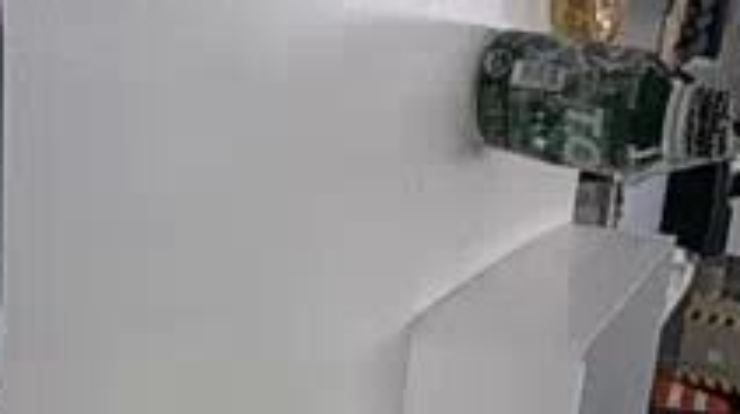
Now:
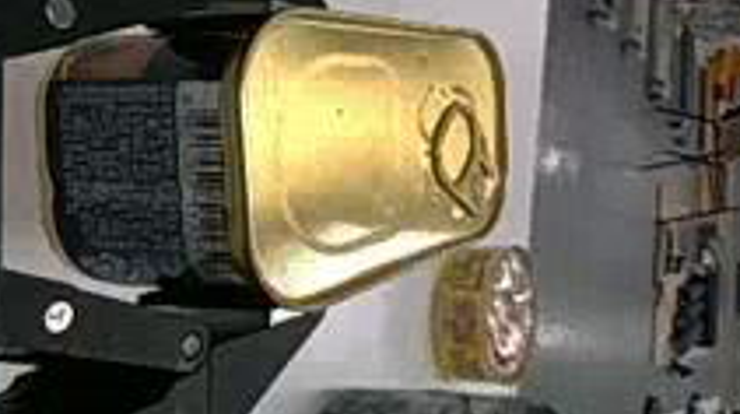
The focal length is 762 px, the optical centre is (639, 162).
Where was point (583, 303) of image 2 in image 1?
hidden
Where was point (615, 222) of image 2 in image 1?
out of view
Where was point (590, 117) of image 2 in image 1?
out of view
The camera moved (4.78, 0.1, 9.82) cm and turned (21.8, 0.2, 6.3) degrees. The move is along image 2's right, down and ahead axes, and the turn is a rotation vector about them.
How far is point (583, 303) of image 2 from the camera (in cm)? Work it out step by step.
Match in image 1: hidden, so can't triangulate
Depth ~ 336.5 cm
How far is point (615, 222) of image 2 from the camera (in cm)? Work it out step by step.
Match in image 1: out of view, so can't triangulate
Depth ~ 385.3 cm
